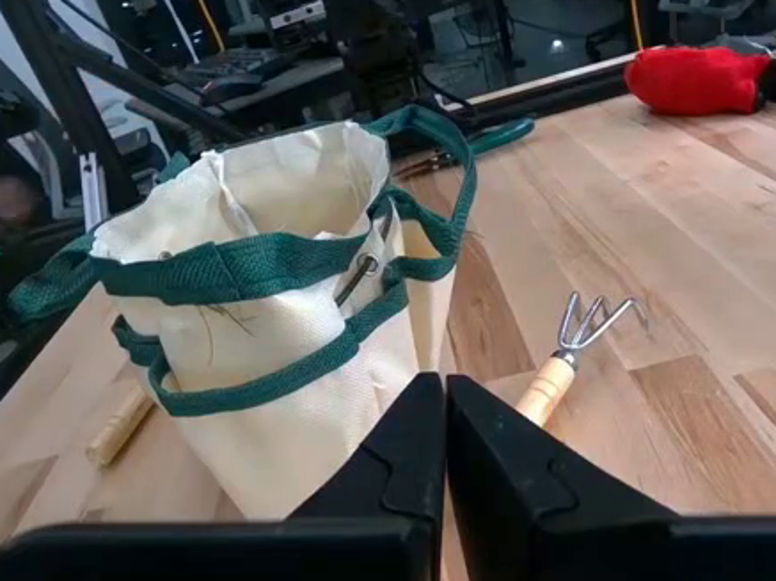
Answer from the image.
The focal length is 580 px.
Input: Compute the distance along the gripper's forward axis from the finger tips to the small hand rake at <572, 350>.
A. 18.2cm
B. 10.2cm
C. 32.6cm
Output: A. 18.2cm
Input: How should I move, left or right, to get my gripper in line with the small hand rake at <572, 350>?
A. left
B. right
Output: B. right
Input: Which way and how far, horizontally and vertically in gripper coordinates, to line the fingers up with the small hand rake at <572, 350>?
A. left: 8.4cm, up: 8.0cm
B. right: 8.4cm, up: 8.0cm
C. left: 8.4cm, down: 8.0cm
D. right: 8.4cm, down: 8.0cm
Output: D. right: 8.4cm, down: 8.0cm
